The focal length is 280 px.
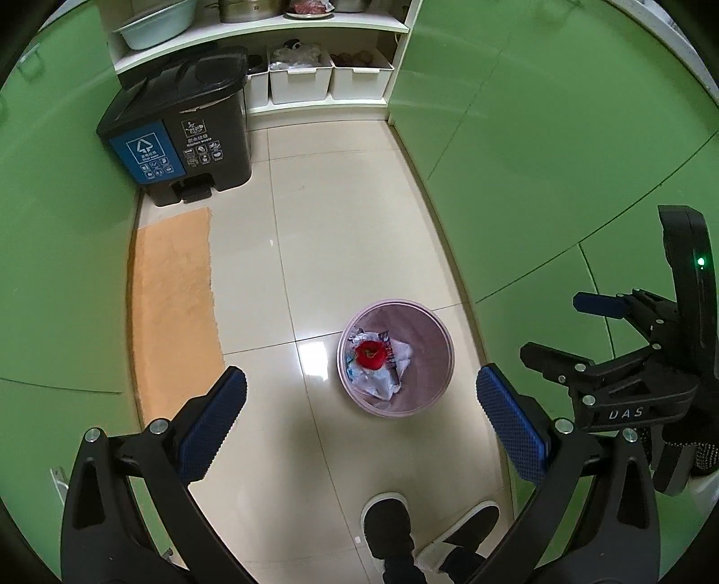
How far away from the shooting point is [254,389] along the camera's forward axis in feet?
1.942

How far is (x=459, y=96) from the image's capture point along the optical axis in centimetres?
50.8

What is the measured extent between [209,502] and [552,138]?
1.069 meters

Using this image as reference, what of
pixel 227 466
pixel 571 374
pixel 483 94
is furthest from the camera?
pixel 227 466

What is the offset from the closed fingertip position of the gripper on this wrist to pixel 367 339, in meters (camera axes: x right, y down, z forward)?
(0.018, 0.067, 0.447)

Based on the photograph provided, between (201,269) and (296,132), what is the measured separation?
590 millimetres

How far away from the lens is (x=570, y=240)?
0.356 metres

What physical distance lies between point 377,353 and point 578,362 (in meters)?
0.481

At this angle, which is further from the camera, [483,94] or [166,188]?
[166,188]

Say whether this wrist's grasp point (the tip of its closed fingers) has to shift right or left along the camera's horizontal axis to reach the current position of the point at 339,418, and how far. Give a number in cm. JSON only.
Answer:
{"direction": "left", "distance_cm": 4.6}

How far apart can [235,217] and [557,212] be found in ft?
2.574

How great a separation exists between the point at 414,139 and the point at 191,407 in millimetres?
905

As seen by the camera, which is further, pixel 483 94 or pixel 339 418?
pixel 339 418

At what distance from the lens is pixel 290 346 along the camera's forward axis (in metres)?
0.640

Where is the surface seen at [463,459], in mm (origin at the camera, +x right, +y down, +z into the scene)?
(280, 452, 605)

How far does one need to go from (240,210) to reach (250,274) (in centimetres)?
21.1

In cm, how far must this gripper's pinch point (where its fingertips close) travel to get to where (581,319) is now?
44.0

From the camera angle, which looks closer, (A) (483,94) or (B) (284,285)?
(A) (483,94)

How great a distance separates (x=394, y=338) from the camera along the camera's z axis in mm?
587

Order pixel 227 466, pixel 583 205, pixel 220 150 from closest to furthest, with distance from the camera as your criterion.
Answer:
pixel 583 205 → pixel 227 466 → pixel 220 150

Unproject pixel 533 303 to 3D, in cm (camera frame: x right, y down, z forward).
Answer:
(34.6, 2.6, 47.2)

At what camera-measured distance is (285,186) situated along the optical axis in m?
0.781

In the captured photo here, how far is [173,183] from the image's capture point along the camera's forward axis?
650 millimetres

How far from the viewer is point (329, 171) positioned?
82.1 centimetres

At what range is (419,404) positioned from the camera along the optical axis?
47.4 centimetres

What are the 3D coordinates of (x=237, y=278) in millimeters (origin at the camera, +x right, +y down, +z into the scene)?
(-316, -33, 670)

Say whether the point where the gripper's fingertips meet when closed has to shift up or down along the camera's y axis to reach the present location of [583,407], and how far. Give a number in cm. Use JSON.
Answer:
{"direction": "down", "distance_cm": 1.9}
